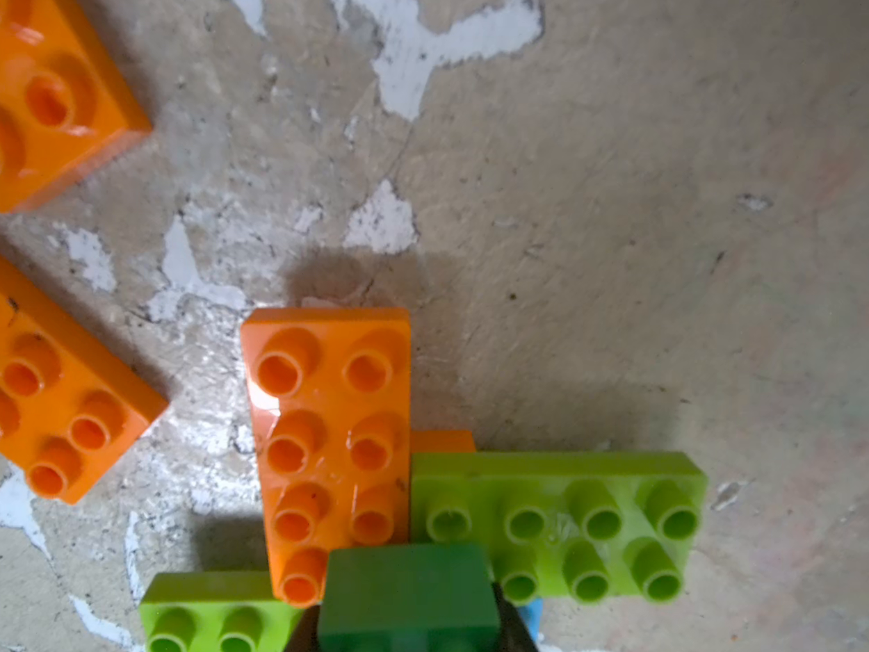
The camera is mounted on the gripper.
Q: What size is the lime green blade @ <560, 519> along its longest edge, in mm?
A: about 61 millimetres
Q: How wide does the lime green blade @ <560, 519> measure, in mm?
A: about 33 millimetres
Q: Length of the straight line joining the lime green blade @ <560, 519> and the long orange studded blade @ <329, 439>, in mm?
A: about 53 millimetres
Q: Estimate how far from the lens the long orange studded blade @ <329, 439> is. Use mm.
A: about 95 millimetres
Q: How much distance separates the camera from the lime green blade @ <560, 519>, in mm?
A: about 103 millimetres
